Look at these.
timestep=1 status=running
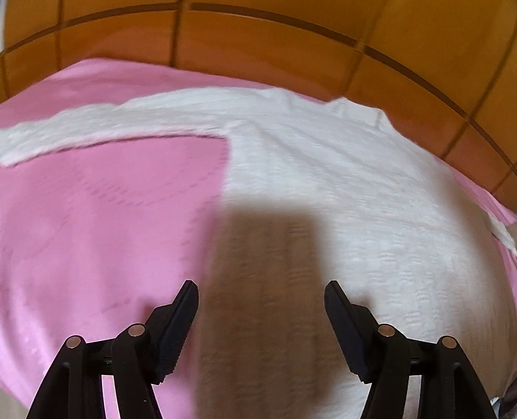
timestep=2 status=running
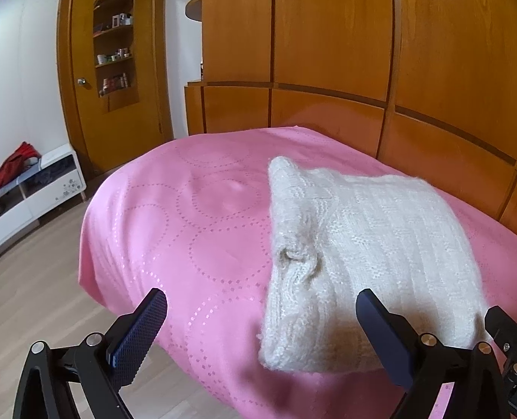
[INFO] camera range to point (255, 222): 26.4 cm
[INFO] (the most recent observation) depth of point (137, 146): 181.0 cm
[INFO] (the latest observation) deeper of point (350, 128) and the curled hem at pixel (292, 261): Point (350, 128)
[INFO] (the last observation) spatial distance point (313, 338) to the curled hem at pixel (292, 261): 4.6 cm
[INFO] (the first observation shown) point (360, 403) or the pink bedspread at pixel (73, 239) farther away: The pink bedspread at pixel (73, 239)
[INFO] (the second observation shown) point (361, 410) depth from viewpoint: 11.1 cm
